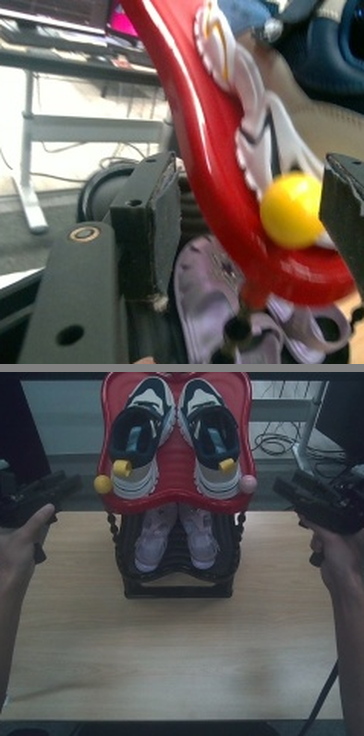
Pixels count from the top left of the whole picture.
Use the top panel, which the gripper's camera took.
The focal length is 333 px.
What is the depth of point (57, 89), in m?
1.865
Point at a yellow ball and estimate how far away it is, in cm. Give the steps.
Pixel: (291, 210)
Opposite edges: (289, 173), (294, 248)
Size in pixels = √((294 − 289)² + (248 − 173)²) = 75 px
Real size ≈ 3.3 cm
Depth = focal length × real size / size in pixels = 333 × 3.3 / 75 = 14.7 cm
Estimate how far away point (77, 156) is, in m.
2.097
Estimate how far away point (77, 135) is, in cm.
170.0
